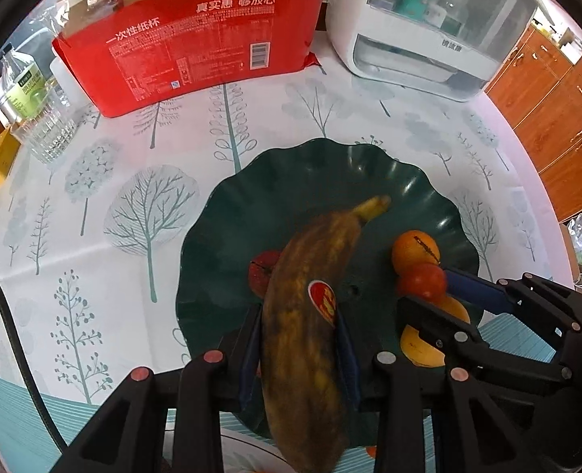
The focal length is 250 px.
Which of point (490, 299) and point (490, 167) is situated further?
point (490, 167)

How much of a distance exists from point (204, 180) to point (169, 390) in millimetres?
179

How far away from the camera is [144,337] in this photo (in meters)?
0.16

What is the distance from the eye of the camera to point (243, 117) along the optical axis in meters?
0.24

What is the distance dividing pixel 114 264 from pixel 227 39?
0.24 meters

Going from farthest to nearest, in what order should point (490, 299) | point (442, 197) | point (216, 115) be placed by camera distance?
point (216, 115)
point (442, 197)
point (490, 299)

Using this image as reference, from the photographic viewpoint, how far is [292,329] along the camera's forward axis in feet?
0.31

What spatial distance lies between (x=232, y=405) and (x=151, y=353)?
0.437ft

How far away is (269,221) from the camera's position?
7.38 inches

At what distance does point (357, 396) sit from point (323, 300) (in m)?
0.04

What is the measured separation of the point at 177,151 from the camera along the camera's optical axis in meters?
0.22

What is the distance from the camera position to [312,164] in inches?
7.79

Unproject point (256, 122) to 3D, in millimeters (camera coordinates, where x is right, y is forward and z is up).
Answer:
(-36, 234, 117)

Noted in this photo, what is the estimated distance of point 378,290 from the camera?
178mm

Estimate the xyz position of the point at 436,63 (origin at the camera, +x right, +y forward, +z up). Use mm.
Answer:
(187, 222, 229)

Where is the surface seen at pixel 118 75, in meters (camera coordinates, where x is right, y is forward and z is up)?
(-0.182, 0.171, 0.171)

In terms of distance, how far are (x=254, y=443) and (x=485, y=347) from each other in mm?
169

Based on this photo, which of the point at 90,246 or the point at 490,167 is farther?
the point at 490,167

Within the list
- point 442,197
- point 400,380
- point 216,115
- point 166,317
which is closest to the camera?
point 400,380

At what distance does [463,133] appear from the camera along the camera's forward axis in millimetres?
268

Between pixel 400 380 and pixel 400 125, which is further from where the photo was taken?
pixel 400 125

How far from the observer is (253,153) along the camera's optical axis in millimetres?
220

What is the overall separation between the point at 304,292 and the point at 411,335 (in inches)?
3.59
